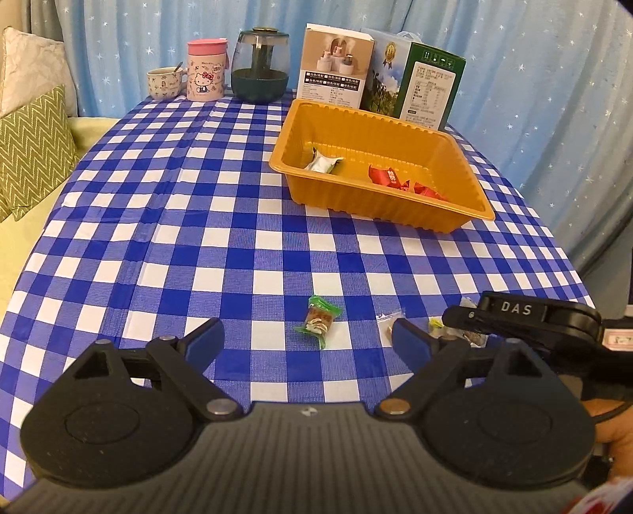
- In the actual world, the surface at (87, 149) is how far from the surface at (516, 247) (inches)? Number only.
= 53.7
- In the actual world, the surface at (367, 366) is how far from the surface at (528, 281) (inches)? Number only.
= 11.1
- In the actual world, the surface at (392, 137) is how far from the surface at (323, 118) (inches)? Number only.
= 4.6
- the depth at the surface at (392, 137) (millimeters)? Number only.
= 443
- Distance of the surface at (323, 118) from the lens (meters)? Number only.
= 0.433
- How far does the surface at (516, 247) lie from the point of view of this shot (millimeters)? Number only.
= 373
